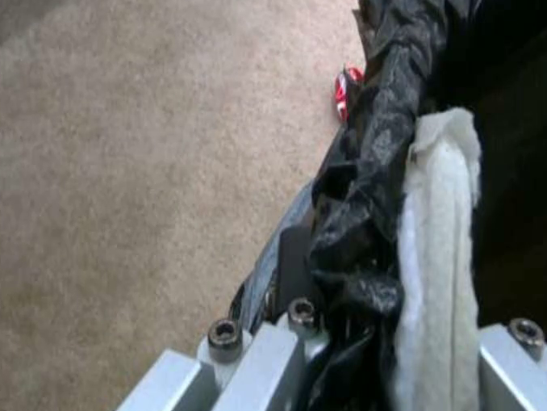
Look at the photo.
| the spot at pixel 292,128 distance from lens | 70.7 cm |
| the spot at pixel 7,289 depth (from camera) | 43.2 cm |
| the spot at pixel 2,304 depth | 42.3 cm |
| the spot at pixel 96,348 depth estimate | 42.3 cm |
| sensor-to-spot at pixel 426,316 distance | 8.5 cm |
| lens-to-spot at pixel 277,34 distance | 85.3 cm |
